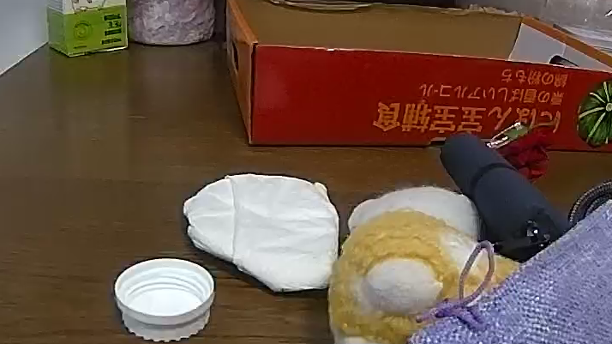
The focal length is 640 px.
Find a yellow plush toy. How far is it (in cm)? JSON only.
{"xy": [402, 278], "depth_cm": 21.0}
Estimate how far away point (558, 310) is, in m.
0.197
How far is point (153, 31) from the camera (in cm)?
68.9
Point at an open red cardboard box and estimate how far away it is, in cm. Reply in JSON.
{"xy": [436, 97], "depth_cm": 44.1}
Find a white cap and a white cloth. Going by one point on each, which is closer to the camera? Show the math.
White cap: pixel (165, 300), depth ≈ 25.2 cm
White cloth: pixel (261, 226), depth ≈ 31.2 cm
Depths: 25.2 < 31.2
Closer: white cap
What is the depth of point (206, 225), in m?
0.309
